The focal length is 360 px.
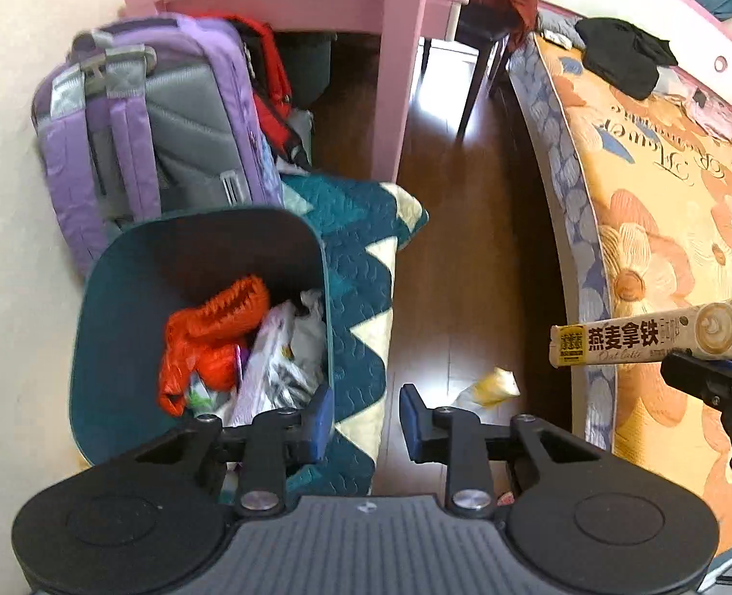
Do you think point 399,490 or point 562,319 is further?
point 562,319

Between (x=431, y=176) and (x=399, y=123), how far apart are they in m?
0.605

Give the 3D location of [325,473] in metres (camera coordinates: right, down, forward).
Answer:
(-0.057, 0.248, 0.464)

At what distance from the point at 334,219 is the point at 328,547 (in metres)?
0.611

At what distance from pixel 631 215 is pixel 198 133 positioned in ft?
2.841

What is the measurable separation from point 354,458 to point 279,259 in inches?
11.90

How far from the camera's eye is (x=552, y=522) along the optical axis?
48 mm

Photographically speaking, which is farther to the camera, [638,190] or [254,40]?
[638,190]

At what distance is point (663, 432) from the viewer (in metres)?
0.469

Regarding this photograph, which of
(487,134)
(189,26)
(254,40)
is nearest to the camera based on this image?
(189,26)

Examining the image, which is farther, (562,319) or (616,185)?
(562,319)

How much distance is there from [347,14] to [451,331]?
31.46 inches

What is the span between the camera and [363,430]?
1.622ft

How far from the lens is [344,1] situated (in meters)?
0.415

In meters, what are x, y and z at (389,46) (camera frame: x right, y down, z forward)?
(0.037, -0.396, 0.470)

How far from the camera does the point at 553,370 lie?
92.9 centimetres

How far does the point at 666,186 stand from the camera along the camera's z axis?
72.6 cm

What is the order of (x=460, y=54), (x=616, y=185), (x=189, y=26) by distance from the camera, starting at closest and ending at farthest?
(x=189, y=26) < (x=616, y=185) < (x=460, y=54)

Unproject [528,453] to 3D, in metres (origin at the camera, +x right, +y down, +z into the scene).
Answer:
(0.039, 0.037, 0.075)

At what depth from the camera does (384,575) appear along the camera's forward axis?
0.042 m

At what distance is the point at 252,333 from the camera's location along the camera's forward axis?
405 millimetres

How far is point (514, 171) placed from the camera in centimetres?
123.2

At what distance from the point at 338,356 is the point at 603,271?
0.588 m
